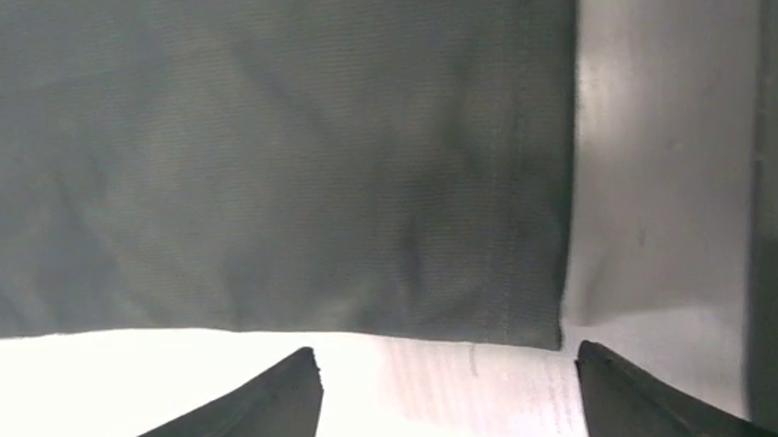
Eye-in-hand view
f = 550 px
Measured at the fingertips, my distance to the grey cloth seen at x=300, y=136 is 7 cm.
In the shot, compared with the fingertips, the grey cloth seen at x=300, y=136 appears higher.
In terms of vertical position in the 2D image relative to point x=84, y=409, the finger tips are further up.
